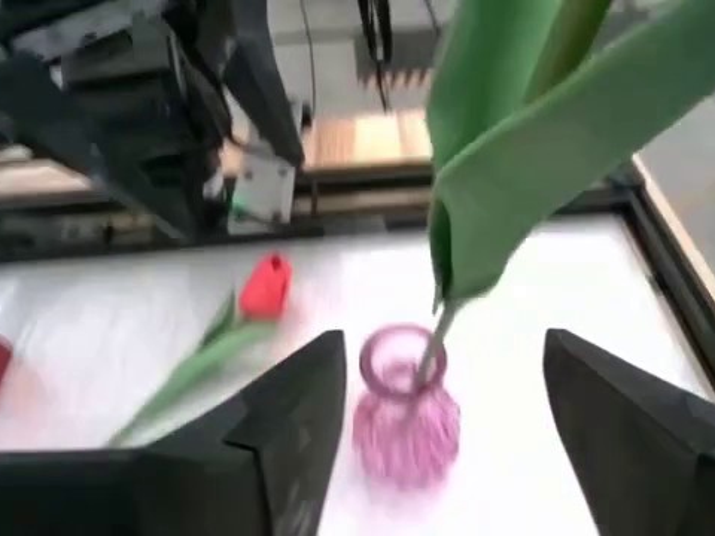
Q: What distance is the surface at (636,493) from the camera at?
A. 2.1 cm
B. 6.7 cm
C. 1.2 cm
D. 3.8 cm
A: B. 6.7 cm
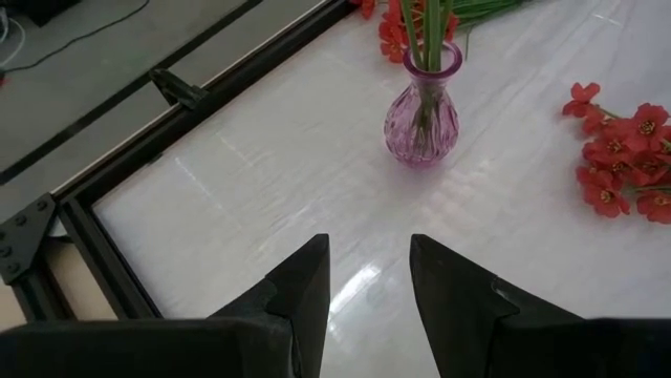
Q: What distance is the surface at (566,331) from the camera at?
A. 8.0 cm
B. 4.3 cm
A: B. 4.3 cm
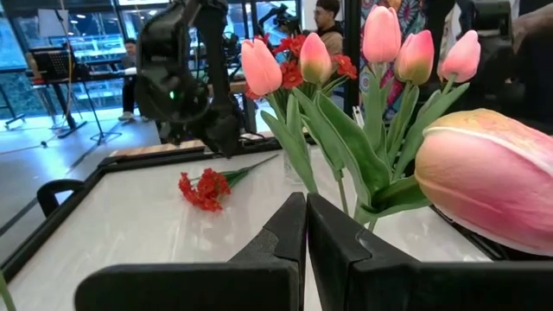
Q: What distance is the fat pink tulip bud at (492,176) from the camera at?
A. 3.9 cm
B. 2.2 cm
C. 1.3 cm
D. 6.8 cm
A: D. 6.8 cm
